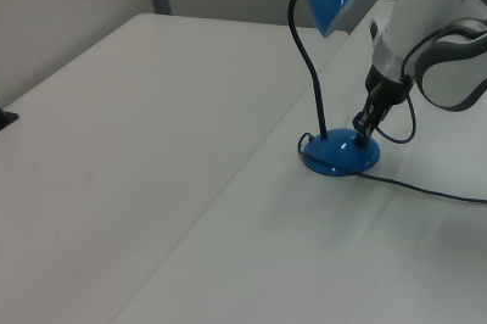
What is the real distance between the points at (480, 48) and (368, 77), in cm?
26.2
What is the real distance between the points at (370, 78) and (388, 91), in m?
0.037
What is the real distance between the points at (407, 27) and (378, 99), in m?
0.148
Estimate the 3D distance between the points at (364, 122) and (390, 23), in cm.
17.2
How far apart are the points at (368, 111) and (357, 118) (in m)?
0.021
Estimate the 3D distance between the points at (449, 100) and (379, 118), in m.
0.236
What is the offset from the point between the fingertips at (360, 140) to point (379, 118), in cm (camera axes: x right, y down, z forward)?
2.7, -3.0, -7.7
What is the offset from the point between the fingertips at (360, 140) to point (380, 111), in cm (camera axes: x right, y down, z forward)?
2.9, -4.1, -8.9
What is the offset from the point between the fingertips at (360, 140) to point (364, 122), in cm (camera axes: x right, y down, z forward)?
0.2, -2.1, -10.5
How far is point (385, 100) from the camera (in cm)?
117.7
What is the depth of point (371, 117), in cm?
121.3
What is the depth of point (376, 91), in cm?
117.1
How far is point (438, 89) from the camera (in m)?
0.999
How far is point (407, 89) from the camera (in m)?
1.166
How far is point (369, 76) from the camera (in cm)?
117.6
